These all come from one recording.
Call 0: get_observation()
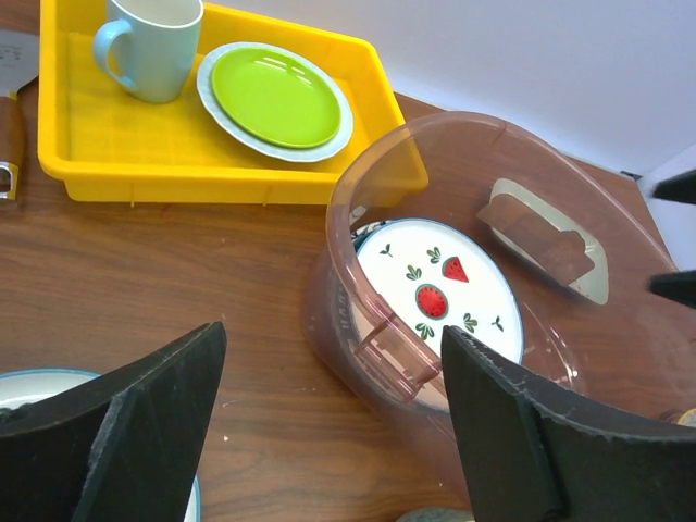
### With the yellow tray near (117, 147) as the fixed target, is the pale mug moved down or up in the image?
down

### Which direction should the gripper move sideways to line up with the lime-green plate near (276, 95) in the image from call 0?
left

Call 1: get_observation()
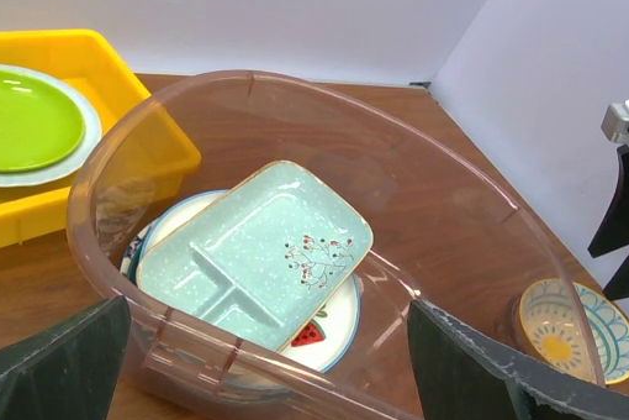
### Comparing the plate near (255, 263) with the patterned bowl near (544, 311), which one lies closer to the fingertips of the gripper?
the plate

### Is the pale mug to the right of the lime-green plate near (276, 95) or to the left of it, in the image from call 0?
left

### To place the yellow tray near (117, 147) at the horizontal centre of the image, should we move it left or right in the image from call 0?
right

